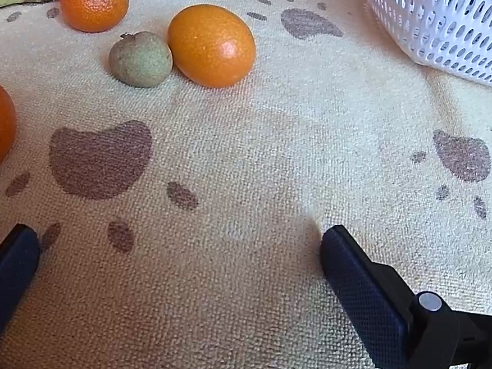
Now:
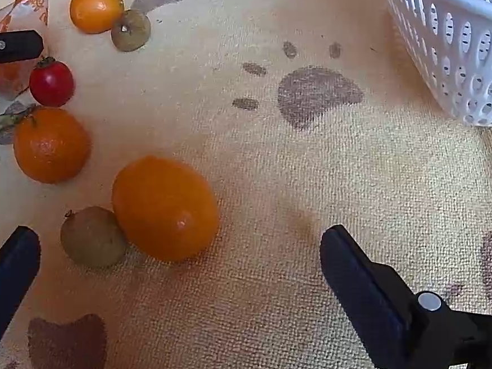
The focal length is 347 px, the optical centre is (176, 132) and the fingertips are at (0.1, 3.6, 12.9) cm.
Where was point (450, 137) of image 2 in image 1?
[404, 73]
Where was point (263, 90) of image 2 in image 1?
[269, 12]
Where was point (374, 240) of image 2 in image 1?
[359, 110]
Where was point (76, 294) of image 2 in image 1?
[117, 106]
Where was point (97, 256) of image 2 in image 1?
[148, 68]
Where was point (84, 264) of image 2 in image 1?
[127, 84]
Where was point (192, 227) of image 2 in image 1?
[237, 57]
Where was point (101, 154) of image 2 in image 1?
[135, 21]
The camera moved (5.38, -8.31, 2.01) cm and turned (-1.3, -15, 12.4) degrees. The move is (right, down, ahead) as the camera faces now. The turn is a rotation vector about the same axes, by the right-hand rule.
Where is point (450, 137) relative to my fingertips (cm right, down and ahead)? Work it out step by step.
Same point in image 1: (404, 73)
Lens distortion: too large to triangulate
Estimated depth ≈ 12.7 cm
Right of the camera ≈ 13.0 cm
Down from the camera ≈ 0.2 cm
Offset = (right, down, depth) - fingertips = (13.0, 0.2, 12.7) - (0.1, 3.6, 12.9) = (12.9, -3.4, -0.2) cm
Between the fingers? no
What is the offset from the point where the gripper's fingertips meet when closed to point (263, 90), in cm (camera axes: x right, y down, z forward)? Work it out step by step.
Same point in image 1: (269, 12)
Lens distortion: too large to triangulate
Estimated depth ≈ 17.9 cm
Right of the camera ≈ 4.6 cm
Down from the camera ≈ -2.3 cm
Offset = (right, down, depth) - fingertips = (4.6, -2.3, 17.9) - (0.1, 3.6, 12.9) = (4.5, -5.9, 5.0) cm
Between the fingers? no
